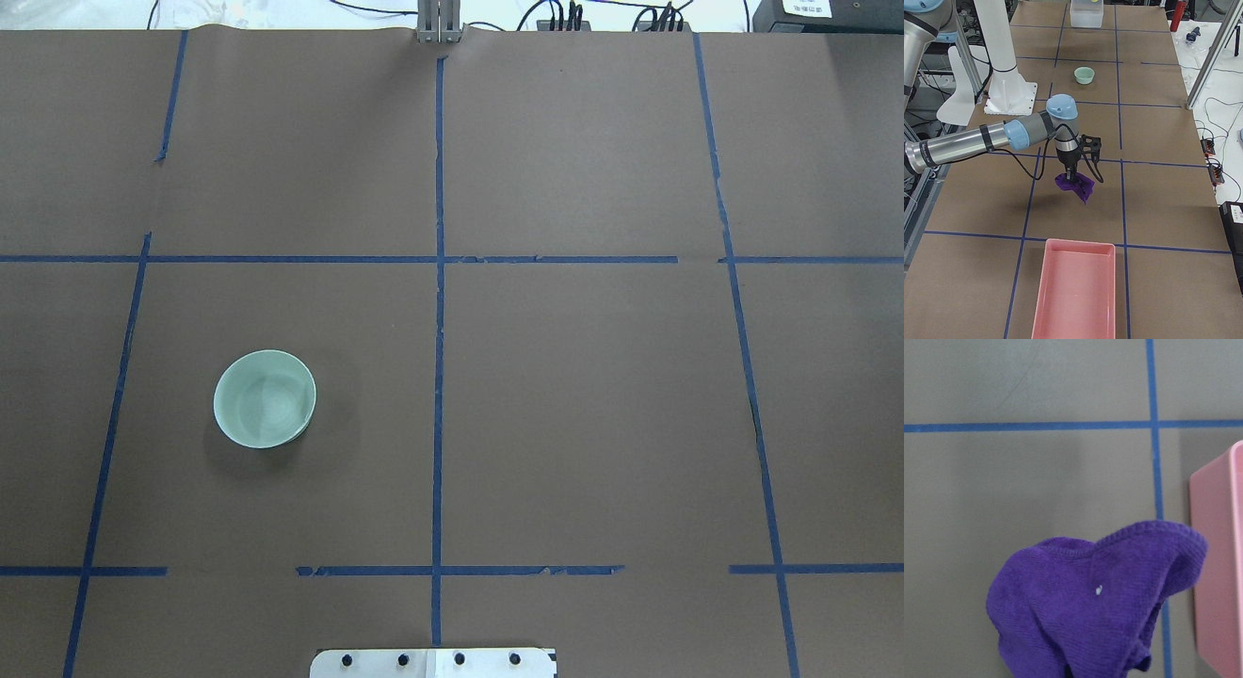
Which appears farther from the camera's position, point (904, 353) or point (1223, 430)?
point (1223, 430)

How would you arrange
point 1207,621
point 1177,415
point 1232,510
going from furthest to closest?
point 1177,415, point 1207,621, point 1232,510

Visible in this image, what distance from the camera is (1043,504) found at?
39.4 centimetres

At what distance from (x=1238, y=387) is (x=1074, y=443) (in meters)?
0.232

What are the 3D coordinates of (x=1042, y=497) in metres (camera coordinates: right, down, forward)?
(-0.037, -0.012, 0.394)

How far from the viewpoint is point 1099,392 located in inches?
16.29

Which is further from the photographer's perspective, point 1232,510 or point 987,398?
point 987,398

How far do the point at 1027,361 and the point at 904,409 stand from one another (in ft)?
0.528

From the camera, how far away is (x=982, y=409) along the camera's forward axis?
39.4 cm

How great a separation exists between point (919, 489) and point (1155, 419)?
0.996 ft

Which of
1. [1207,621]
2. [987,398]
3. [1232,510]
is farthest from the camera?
[987,398]

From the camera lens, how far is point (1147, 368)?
0.424 metres

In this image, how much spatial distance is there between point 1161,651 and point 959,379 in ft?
1.346

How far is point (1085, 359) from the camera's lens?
41.5 cm

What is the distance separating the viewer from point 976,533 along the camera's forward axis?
381 millimetres

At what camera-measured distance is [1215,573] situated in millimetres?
351

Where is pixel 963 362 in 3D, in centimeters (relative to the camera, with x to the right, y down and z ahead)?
(-13.6, -18.1, 39.6)

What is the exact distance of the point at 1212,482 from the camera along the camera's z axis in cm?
35.4

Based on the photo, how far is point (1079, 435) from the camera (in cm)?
40.6

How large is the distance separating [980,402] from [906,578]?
0.743ft

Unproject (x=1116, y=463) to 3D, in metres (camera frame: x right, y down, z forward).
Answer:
(0.054, -0.056, 0.409)

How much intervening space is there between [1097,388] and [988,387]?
13.6cm
